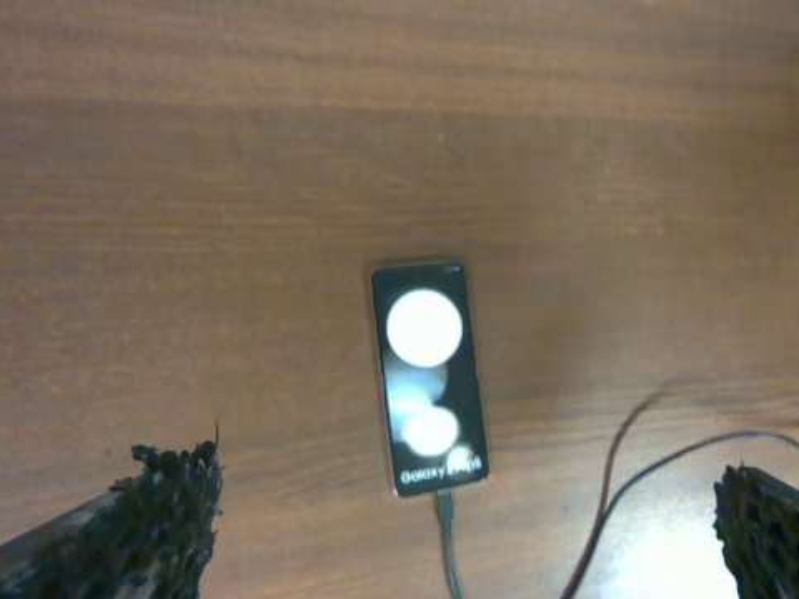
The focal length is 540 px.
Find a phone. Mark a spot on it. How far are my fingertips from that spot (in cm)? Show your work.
Where the fingertips would meet: pixel (472, 491), depth: about 9.5 cm
Phone: pixel (435, 418), depth: about 39.3 cm
Forward = object depth - fingertip depth = 39.3 - 9.5 = 29.8 cm
Right of the fingertips: about -3.0 cm
Down from the fingertips: about 5.2 cm
Distance = sqrt(forward^2 + right^2 + down^2) = sqrt(29.8^2 + (-3.0)^2 + 5.2^2) = 30.4 cm
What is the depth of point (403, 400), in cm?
38.8
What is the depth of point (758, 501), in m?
0.086
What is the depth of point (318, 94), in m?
0.401
